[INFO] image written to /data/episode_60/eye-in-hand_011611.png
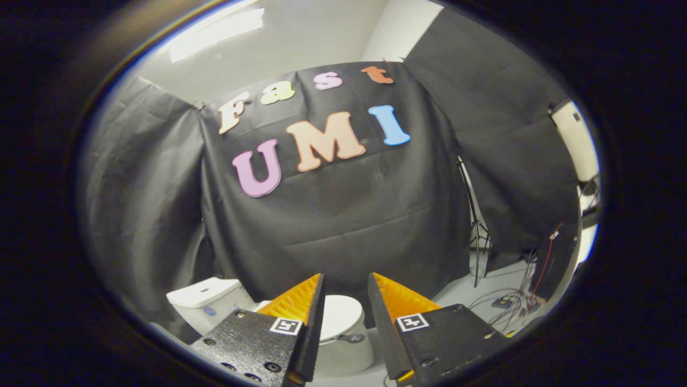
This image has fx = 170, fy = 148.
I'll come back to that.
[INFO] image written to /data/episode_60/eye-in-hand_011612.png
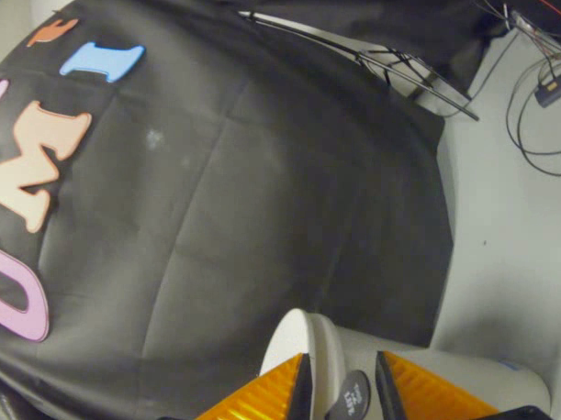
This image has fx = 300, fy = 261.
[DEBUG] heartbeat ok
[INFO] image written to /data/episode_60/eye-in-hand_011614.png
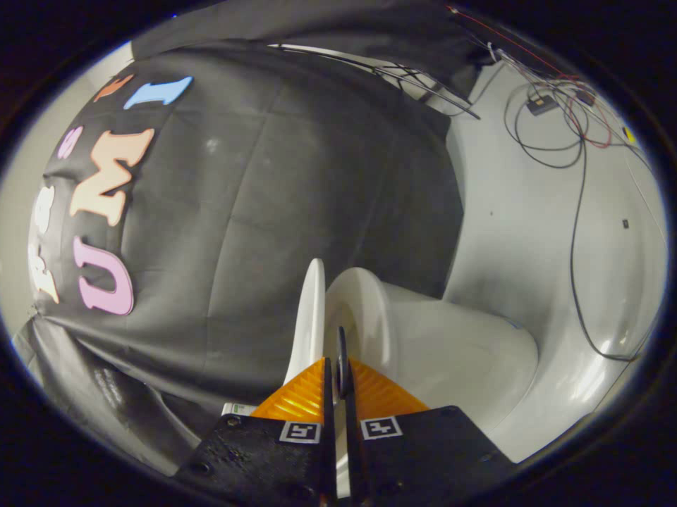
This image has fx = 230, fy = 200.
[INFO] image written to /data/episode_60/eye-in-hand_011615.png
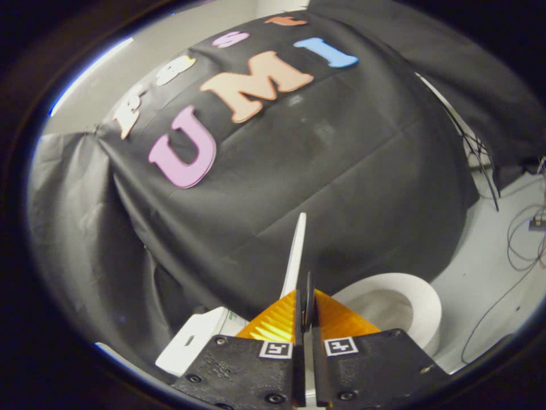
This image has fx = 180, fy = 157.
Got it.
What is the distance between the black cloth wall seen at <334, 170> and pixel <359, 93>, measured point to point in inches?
About 14.2 inches apart.
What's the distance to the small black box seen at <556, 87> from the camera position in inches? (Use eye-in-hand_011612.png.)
That's 12.1 inches.
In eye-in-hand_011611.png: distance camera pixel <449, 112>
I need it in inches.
Approximately 35.1 inches.
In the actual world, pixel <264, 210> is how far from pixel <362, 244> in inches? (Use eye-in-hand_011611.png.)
The distance is about 20.3 inches.
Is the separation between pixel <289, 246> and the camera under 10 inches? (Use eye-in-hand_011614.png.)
no
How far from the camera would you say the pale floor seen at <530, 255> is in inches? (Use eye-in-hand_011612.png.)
12.6 inches or so.
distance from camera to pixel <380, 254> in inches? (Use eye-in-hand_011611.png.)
30.5 inches.
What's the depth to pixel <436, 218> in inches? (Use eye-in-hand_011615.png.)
Close to 19.1 inches.
